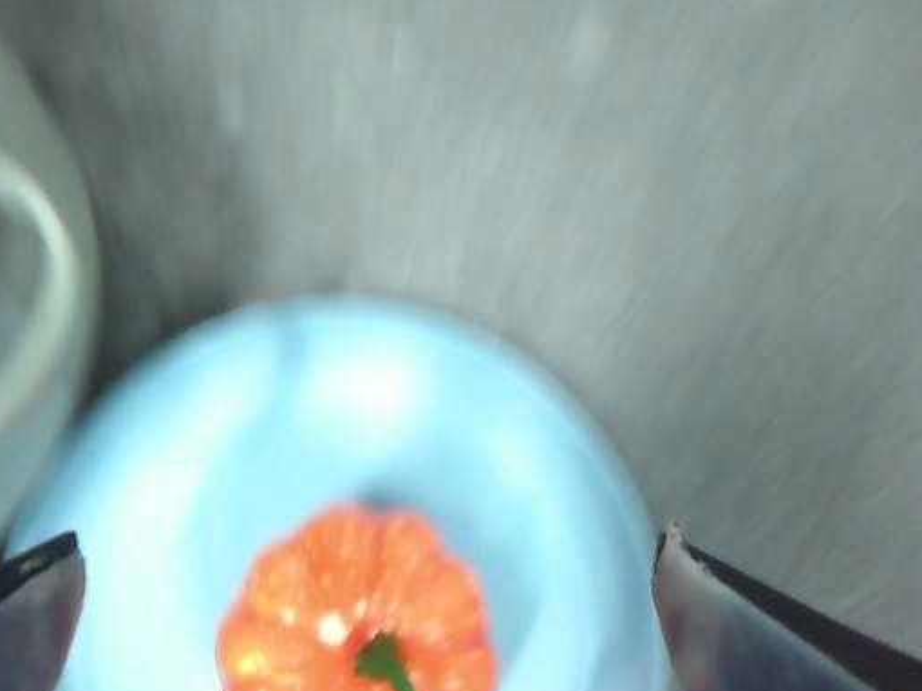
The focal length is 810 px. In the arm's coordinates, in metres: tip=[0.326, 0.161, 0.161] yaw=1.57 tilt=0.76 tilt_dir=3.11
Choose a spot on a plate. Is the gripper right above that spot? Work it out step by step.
Plate: pixel (324, 409)
Going straight down, the gripper lands at: (359, 619)
Error right in the image ~ -0.011 m
Error up in the image ~ 0.077 m
Image right, in the arm's axes = (cos(yaw), sin(yaw)) = (cos(1.57), sin(1.57)) = (0.001, 1.000)
Image up, in the arm's axes = (-sin(yaw), cos(yaw)) = (-1.000, 0.001)
Move = error right * image right + error up * image up = -0.011 * (0.001, 1.000) + 0.077 * (-1.000, 0.001) = (-0.077, -0.011) m
Target = tip + move = (0.326, 0.161) + (-0.077, -0.011) = (0.249, 0.150) m
Distance to move = sqrt((-0.077)**2 + (-0.011)**2) = 0.078 m
Lined up (within 0.02 m)? 0.078 >= 0.02, so no
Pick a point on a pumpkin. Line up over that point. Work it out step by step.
Pumpkin: pixel (358, 661)
Going straight down, the gripper lands at: (359, 619)
Error right in the image ~ 0.001 m
Error up in the image ~ -0.011 m
Image right, in the arm's axes = (cos(yaw), sin(yaw)) = (cos(1.57), sin(1.57)) = (0.001, 1.000)
Image up, in the arm's axes = (-sin(yaw), cos(yaw)) = (-1.000, 0.001)
Move = error right * image right + error up * image up = 0.001 * (0.001, 1.000) + (-0.011) * (-1.000, 0.001) = (0.011, 0.001) m
Target = tip + move = (0.326, 0.161) + (0.011, 0.001) = (0.337, 0.162) m
Distance to move = sqrt(0.011**2 + 0.001**2) = 0.011 m
Lined up before moving (within 0.02 m)? 0.011 < 0.02, so yes
